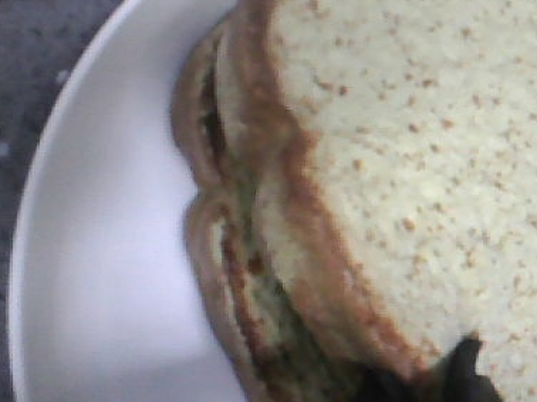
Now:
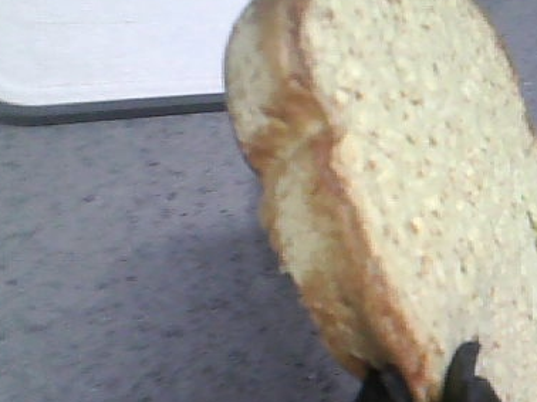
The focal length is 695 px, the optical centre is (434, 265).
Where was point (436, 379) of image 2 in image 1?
moved
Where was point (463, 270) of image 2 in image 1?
moved
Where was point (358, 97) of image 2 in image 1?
moved
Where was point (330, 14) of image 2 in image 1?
moved
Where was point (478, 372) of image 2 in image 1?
moved
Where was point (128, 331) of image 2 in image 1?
out of view
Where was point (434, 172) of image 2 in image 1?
moved
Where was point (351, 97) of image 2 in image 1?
moved
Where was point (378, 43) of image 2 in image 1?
moved
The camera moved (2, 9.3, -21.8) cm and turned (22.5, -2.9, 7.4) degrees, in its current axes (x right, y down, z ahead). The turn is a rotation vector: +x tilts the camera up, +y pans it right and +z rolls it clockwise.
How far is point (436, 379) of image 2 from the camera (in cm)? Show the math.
In image 1: it moved, so can't triangulate
Estimated depth ≈ 11.9 cm
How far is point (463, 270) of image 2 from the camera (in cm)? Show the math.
In image 1: it moved, so can't triangulate
Estimated depth ≈ 13.7 cm
